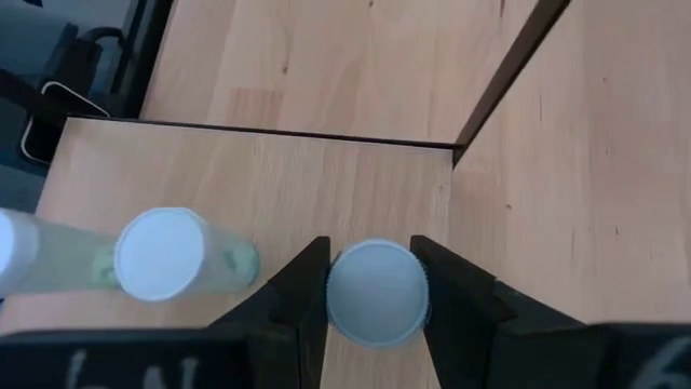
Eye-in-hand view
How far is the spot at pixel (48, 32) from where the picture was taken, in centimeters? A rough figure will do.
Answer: 20 centimeters or so.
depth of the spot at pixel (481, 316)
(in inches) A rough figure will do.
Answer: 3 inches or so.
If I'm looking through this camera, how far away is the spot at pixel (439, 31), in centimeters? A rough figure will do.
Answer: Around 23 centimeters.
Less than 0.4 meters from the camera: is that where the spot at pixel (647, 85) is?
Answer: Yes
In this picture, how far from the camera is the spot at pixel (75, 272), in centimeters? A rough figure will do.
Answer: About 13 centimeters from the camera.
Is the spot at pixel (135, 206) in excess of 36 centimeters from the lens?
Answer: No
